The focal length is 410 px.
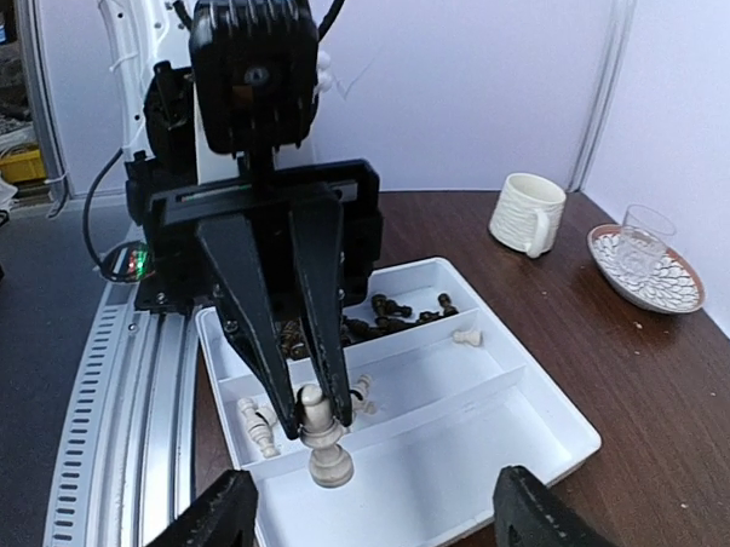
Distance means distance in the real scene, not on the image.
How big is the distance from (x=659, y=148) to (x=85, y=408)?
90.2 cm

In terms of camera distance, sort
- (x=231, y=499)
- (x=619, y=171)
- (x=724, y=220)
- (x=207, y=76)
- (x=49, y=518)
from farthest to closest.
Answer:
1. (x=619, y=171)
2. (x=724, y=220)
3. (x=49, y=518)
4. (x=207, y=76)
5. (x=231, y=499)

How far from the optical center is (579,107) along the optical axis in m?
0.705

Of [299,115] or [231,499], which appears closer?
[231,499]

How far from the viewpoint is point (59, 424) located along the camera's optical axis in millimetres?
284

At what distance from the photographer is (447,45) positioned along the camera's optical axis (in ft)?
1.923

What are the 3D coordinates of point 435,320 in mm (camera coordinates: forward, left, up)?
(421, -73, -48)

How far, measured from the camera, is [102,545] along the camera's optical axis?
0.701 ft

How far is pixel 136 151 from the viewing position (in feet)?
1.155

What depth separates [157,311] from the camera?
405mm

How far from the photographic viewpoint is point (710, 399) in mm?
356

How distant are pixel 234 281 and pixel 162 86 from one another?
18.5 cm

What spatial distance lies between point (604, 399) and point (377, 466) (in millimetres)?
247

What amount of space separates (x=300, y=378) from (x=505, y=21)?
0.634 meters

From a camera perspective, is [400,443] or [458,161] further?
[458,161]

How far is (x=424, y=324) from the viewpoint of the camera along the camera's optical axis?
1.363ft

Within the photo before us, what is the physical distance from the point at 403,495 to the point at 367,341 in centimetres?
14.0

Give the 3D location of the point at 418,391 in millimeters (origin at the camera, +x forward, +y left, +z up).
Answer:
(360, -48, -107)

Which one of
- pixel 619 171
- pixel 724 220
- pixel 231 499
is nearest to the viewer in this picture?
pixel 231 499

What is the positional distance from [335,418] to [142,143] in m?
0.347

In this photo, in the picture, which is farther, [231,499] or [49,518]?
[49,518]

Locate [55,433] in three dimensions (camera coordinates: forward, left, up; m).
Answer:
(0.275, 0.278, -0.143)

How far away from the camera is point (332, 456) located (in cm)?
13.4
